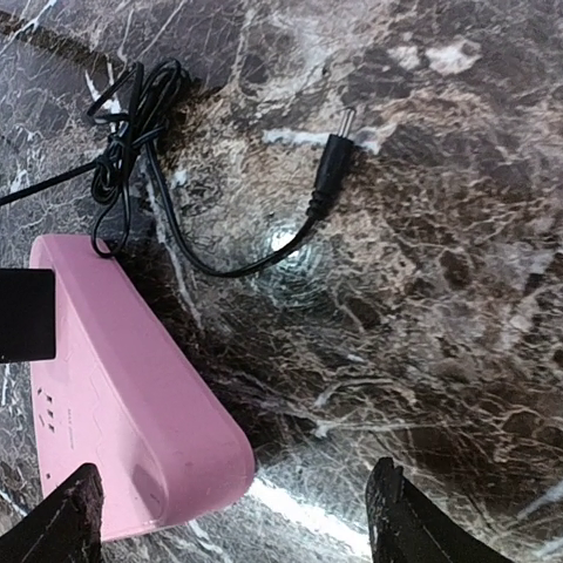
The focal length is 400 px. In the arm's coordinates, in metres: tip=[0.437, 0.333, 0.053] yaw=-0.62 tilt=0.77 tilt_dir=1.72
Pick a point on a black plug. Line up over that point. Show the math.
Black plug: pixel (333, 169)
Where the gripper would land: (246, 478)
Error right in the picture ~ 0.018 m
Error up in the picture ~ 0.087 m
Picture right, in the arm's axes = (cos(yaw), sin(yaw)) = (cos(-0.62), sin(-0.62)) = (0.814, -0.581)
Picture up, in the arm's axes = (-sin(yaw), cos(yaw)) = (0.581, 0.814)
Move = error right * picture right + error up * picture up = 0.018 * (0.814, -0.581) + 0.087 * (0.581, 0.814) = (0.065, 0.060) m
Target = tip + move = (0.437, 0.333) + (0.065, 0.060) = (0.502, 0.393) m
Distance to move = sqrt(0.065**2 + 0.060**2) = 0.088 m
Already lined up (within 0.02 m)? 0.088 >= 0.02, so no
